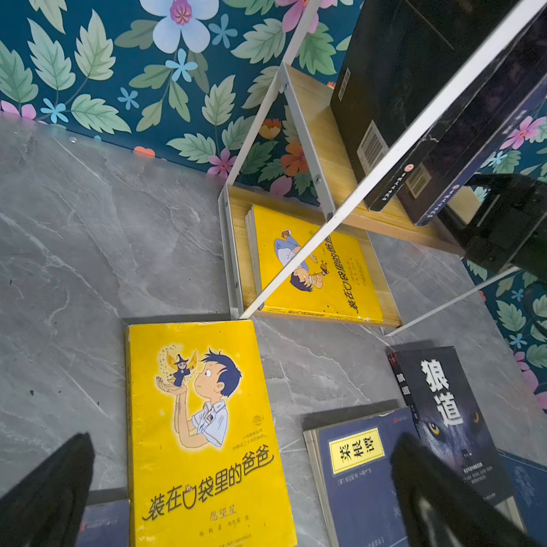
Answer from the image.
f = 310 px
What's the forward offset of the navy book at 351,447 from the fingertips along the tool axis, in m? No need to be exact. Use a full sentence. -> In the pointing direction, the distance still to close between the jaws and the navy book at 351,447 is 0.18m.
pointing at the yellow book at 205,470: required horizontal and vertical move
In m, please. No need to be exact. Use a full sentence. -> The end effector points straight at the yellow book at 205,470 after shifting 0.03m to the left and 0.19m down.
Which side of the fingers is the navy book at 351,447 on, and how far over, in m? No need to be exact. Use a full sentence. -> The lateral offset of the navy book at 351,447 from the gripper fingertips is 0.13m to the right.
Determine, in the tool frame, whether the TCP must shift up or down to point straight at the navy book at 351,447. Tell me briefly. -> Move the gripper down.
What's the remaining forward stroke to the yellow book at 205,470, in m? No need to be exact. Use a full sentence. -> Measured along the approach axis, the fingertips are short of the yellow book at 205,470 by 0.12m.
